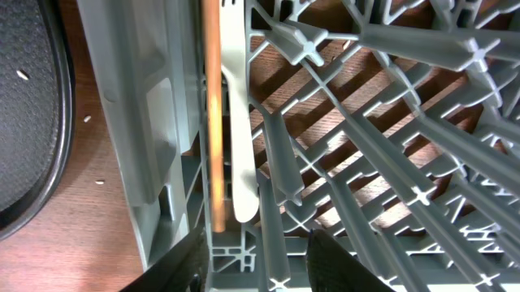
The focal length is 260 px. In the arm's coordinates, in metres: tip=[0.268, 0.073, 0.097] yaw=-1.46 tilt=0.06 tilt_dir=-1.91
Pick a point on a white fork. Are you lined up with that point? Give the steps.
White fork: pixel (240, 122)
Going straight down, the gripper lands at: (251, 146)
Offset right in the picture ≈ -0.006 m
Offset up in the picture ≈ 0.017 m
Picture right, in the arm's axes = (cos(yaw), sin(yaw)) = (cos(-1.46), sin(-1.46)) = (0.111, -0.994)
Picture up, in the arm's axes = (-sin(yaw), cos(yaw)) = (0.994, 0.111)
Move = offset right × picture right + offset up × picture up = -0.006 × (0.111, -0.994) + 0.017 × (0.994, 0.111) = (0.016, 0.008) m
New position = tip + move = (0.268, 0.073) + (0.016, 0.008) = (0.284, 0.081) m
Distance to move = √(0.016² + 0.008²) = 0.018 m
Lined up (within 0.02 m)? 0.018 < 0.02, so yes
